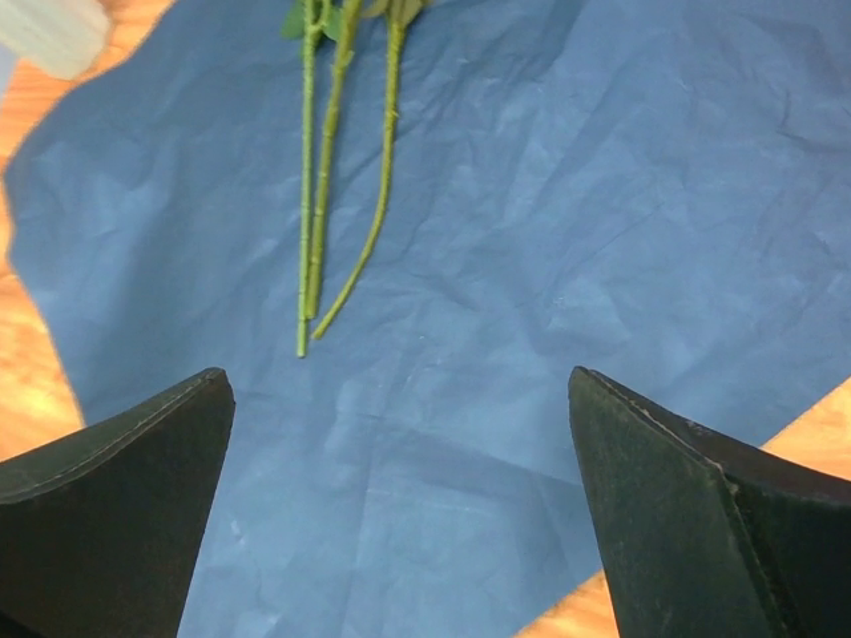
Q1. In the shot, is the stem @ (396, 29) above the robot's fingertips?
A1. yes

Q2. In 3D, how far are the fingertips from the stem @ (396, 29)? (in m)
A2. 0.31 m

